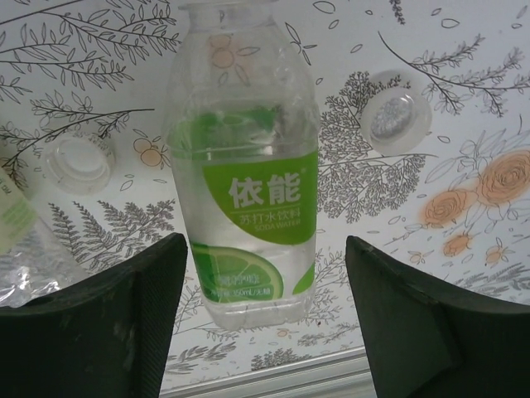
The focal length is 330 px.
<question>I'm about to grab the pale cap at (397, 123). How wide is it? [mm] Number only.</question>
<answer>34</answer>
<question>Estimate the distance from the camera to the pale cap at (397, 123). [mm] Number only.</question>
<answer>171</answer>
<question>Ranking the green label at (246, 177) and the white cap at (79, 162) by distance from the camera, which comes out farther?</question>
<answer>white cap</answer>
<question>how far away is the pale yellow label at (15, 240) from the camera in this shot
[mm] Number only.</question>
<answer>139</answer>
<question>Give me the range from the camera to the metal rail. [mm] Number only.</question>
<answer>301</answer>
